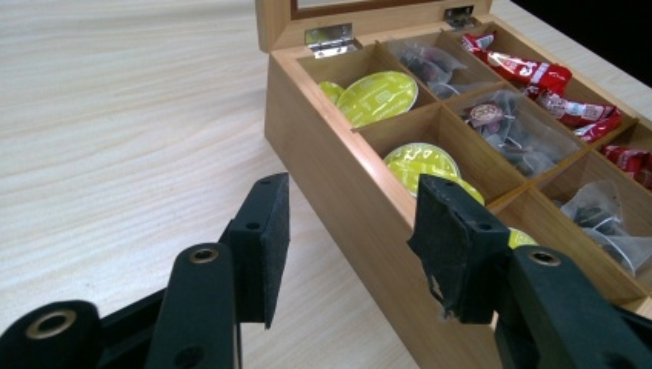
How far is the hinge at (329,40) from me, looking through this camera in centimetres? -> 22.8 centimeters.
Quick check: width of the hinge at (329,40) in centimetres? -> 2.0 centimeters.
